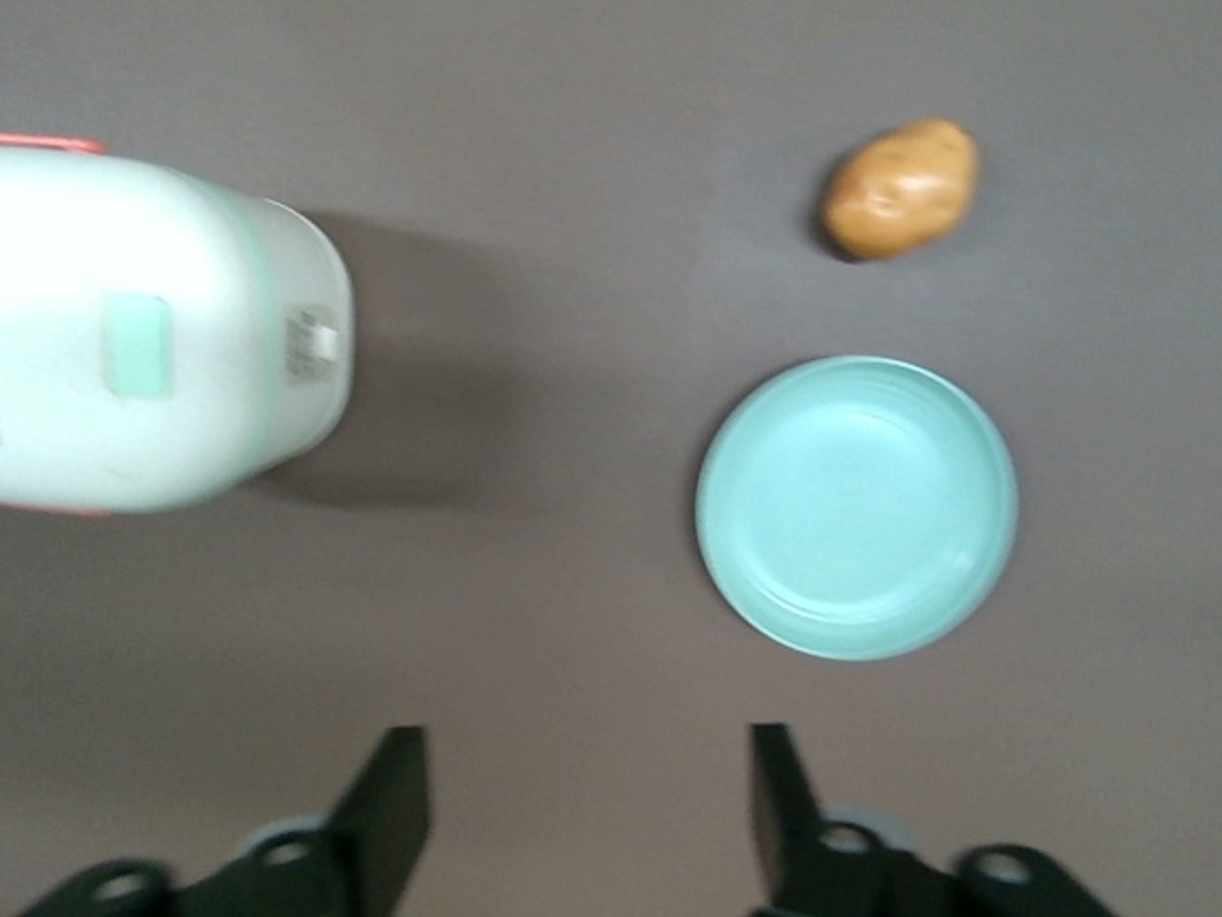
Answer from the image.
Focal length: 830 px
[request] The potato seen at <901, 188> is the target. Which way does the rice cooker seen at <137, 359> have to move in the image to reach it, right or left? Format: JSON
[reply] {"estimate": "right"}
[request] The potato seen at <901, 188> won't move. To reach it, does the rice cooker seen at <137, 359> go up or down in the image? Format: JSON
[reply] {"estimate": "up"}
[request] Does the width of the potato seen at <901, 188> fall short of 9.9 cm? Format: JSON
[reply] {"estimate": true}
